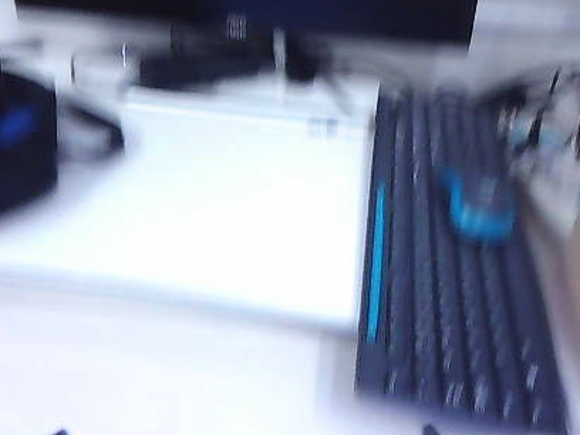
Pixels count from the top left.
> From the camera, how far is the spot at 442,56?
83.9 cm.
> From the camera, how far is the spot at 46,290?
56.7 cm.
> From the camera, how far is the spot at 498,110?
78.7 cm.
